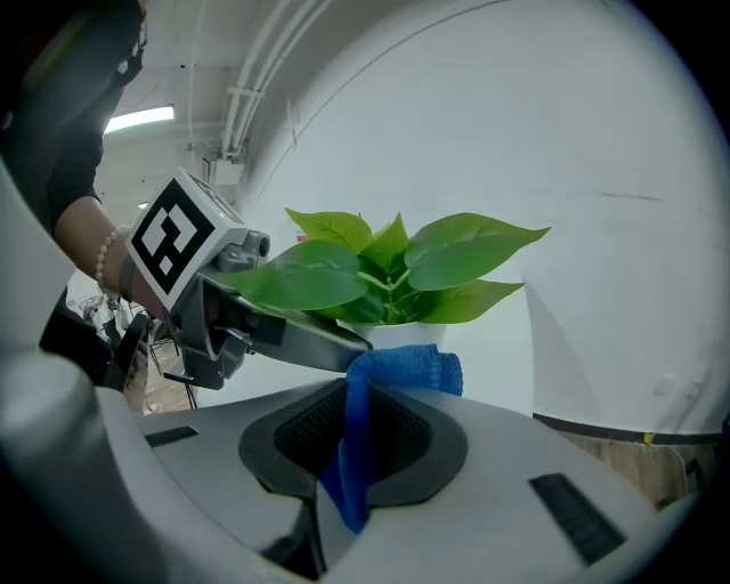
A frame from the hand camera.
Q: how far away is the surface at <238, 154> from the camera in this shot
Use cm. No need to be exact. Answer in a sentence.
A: The surface at <238, 154> appears at a camera distance of 192 cm.
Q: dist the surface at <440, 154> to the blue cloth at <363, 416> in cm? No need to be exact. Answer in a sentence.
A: The direct distance between the surface at <440, 154> and the blue cloth at <363, 416> works out to 92 cm.
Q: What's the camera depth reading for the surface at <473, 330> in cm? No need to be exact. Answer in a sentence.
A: The distance from the camera to the surface at <473, 330> is 61 cm.
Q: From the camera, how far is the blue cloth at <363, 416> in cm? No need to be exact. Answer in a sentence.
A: The image puts the blue cloth at <363, 416> at a depth of 9 cm.
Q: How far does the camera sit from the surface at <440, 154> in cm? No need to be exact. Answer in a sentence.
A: The depth of the surface at <440, 154> is 61 cm.
